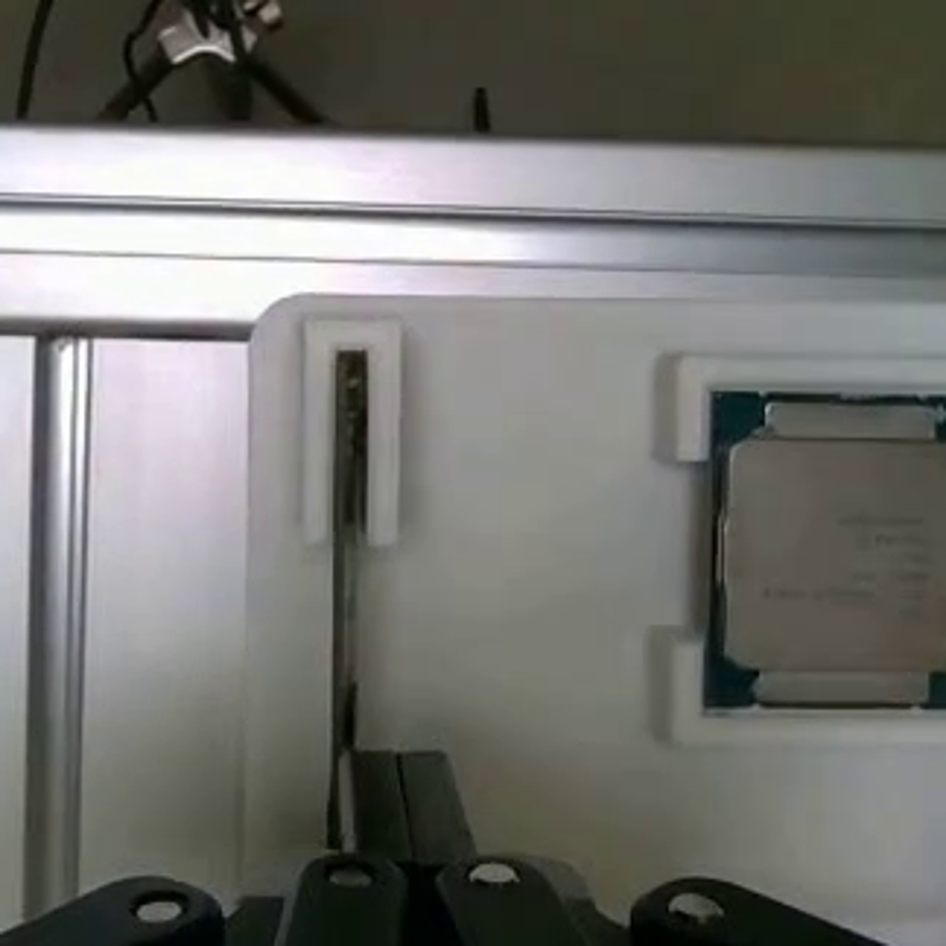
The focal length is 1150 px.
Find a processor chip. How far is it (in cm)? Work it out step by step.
Location: (851, 497)
Opposite edges: (841, 704), (846, 398)
Size in the image = sqrt((846 - 841)^2 + (704 - 398)^2) = 306 px
Actual size ≈ 5.0 cm
Depth = focal length * actual size / size in the image = 1150 * 5.0 / 306 = 18.8 cm
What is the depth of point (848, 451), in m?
0.18
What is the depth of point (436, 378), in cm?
19.8
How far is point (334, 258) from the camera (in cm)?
20.6
